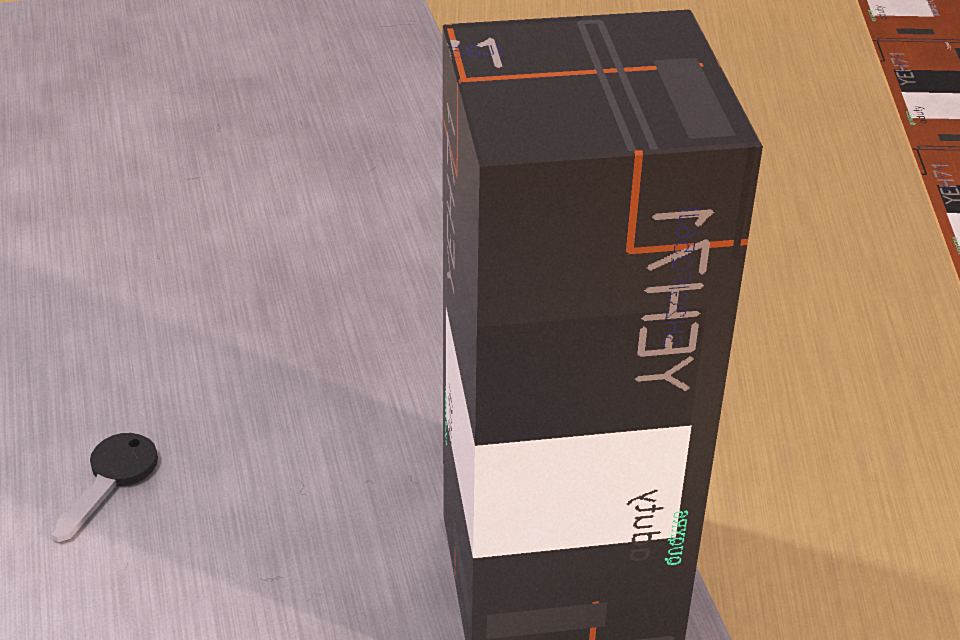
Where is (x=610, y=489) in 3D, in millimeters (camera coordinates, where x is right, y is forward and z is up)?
(36, 419, -47)

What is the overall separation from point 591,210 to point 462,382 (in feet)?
0.27

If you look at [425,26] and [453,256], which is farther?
[425,26]

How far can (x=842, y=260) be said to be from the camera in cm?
62.9

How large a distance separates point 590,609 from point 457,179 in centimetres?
14.2

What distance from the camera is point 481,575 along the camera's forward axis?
434mm

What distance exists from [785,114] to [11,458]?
1.270ft

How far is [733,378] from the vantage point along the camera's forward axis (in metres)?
0.57

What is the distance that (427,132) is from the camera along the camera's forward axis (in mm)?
696

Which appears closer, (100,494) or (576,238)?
(576,238)

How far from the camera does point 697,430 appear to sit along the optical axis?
0.41 metres

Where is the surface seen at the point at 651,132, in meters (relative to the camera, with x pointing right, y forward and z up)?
(0.040, 0.355, 0.044)

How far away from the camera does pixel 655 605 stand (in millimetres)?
454

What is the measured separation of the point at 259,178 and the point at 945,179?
72.03 inches

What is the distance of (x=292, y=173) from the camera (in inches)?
26.35

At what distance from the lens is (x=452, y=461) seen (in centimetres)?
46.5

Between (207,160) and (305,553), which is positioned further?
(207,160)
